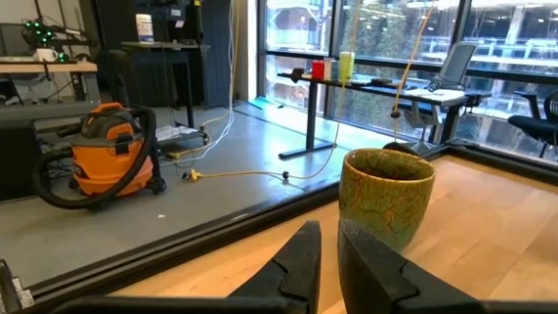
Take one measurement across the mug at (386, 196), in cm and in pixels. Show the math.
Real size ~ 9.5 cm
Edges: (340, 184), (426, 208)
Size in pixels = sqrt((426 - 340)**2 + (208 - 184)**2) = 89 px
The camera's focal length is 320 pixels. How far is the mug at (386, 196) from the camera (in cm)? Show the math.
Distance = focal length * real size / size in pixels = 320 * 9.5 / 89 = 34.2 cm
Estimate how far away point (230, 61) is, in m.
4.724
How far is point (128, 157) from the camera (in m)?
2.188
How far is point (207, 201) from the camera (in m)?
2.375
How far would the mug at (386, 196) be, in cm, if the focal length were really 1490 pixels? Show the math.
Distance = focal length * real size / size in pixels = 1490 * 9.5 / 89 = 159.0 cm
